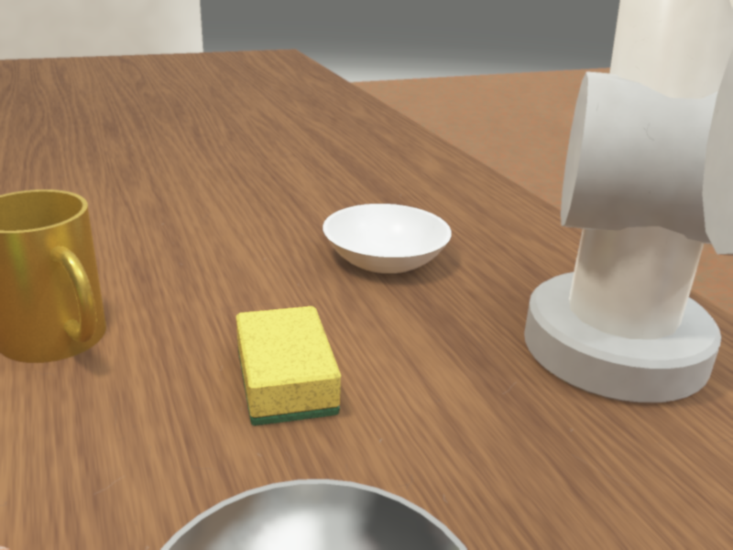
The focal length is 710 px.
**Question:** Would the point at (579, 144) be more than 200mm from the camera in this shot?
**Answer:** yes

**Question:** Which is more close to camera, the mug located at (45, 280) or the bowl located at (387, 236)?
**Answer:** the mug

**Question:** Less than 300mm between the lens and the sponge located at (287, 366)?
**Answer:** no

